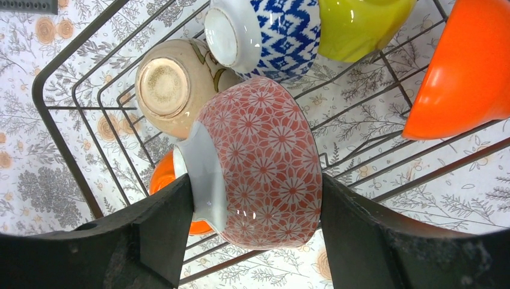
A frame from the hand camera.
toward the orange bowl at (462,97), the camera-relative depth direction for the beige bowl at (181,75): closer
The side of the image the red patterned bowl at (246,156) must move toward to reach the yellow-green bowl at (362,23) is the right.
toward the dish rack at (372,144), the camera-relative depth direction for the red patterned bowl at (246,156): farther
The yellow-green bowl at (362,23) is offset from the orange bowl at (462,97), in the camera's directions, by 5 cm left, 6 cm up and 4 cm forward.
